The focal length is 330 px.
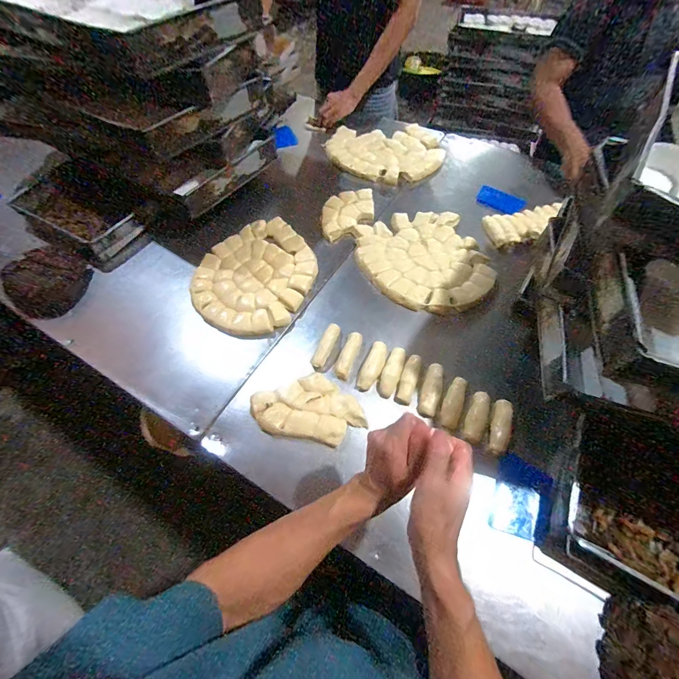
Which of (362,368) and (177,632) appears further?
(362,368)

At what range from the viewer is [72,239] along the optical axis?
0.84m

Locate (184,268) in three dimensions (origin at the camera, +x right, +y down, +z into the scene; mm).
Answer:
(-410, -187, 869)

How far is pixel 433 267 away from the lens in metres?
0.79

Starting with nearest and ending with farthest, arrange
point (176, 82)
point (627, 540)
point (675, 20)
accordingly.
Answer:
point (627, 540), point (176, 82), point (675, 20)

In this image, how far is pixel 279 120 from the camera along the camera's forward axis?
3.928 ft

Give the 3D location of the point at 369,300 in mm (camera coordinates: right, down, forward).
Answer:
(69, -90, 761)

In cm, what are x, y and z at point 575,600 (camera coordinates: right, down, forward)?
(35.0, 38.7, 48.8)

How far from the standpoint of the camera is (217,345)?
85.1 centimetres

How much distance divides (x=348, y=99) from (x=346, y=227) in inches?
22.69

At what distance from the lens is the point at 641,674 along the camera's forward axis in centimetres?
43.3

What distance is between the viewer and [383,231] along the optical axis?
0.86 m

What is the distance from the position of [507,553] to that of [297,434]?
1.287ft

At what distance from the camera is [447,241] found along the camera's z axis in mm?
824

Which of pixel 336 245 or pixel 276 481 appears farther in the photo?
pixel 336 245

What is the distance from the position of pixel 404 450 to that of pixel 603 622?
16.92 inches

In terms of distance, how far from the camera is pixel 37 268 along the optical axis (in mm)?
810

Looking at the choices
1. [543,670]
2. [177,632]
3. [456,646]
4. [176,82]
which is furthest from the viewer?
[176,82]

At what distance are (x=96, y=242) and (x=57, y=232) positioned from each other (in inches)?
3.08

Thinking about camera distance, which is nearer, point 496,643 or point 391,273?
point 496,643

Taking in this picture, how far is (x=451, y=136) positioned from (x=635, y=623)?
4.278ft

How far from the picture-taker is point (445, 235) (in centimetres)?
83.4

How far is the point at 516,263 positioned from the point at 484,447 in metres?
0.48
